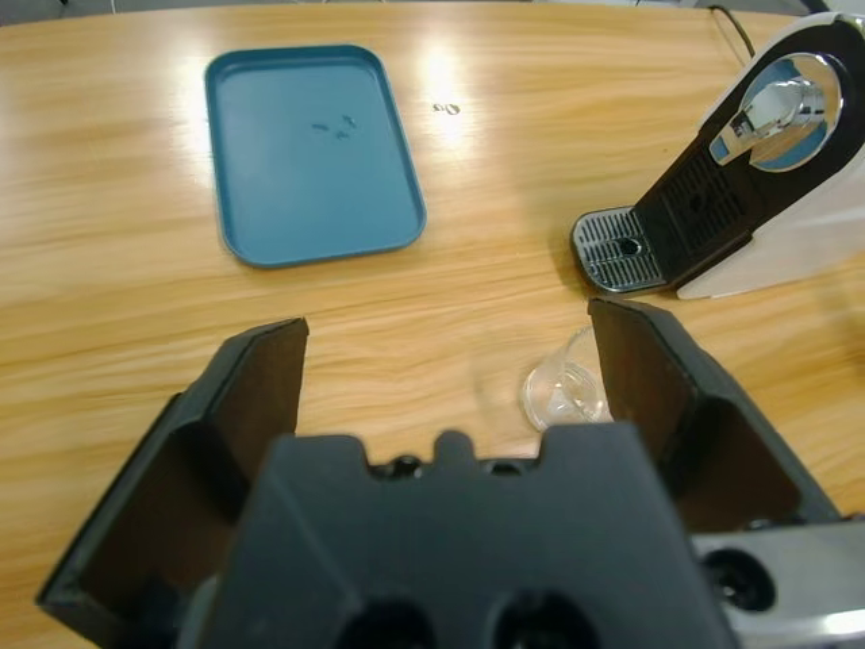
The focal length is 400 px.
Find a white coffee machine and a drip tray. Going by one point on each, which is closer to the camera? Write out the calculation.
White coffee machine: pixel (758, 208), depth ≈ 27.1 cm
Drip tray: pixel (608, 237), depth ≈ 36.6 cm
Depths: 27.1 < 36.6
Answer: white coffee machine
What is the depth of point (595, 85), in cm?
46.2
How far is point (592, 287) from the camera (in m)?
0.377
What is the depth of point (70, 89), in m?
0.356
